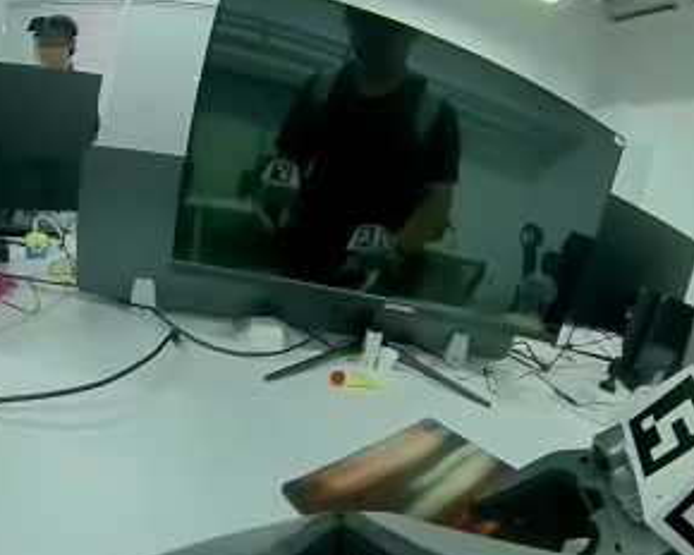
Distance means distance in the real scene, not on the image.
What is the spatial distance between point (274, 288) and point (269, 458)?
0.231 m

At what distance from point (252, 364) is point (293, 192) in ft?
0.751

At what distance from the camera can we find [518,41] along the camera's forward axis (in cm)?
290.6

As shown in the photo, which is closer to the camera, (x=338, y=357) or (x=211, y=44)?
(x=211, y=44)

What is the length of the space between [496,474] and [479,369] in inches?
13.15

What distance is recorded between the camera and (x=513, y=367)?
2.348 feet

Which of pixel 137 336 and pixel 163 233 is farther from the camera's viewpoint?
pixel 163 233

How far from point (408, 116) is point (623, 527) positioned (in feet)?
1.505

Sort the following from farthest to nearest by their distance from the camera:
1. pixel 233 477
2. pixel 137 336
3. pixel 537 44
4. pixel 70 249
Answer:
pixel 537 44 > pixel 70 249 > pixel 137 336 > pixel 233 477

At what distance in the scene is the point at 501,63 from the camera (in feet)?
9.624

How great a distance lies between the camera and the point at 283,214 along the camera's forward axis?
0.443 m

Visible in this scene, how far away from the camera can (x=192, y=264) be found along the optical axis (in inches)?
17.11

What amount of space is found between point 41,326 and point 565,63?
419.6cm

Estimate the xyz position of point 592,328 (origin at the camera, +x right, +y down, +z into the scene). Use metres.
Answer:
(0.724, 0.131, 0.950)

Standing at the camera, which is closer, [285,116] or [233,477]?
[233,477]

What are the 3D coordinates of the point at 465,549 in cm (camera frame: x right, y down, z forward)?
(3.0, 6.5, 7.0)

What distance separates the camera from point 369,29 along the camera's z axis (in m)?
0.408

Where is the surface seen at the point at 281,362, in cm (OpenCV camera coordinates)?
(-9.2, 11.7, 48.6)

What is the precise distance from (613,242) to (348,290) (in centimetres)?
86.5

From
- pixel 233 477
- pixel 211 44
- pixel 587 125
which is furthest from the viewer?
pixel 587 125

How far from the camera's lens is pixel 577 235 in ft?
1.767

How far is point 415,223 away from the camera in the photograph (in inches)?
18.89

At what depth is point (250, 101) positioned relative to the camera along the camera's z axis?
1.322 ft
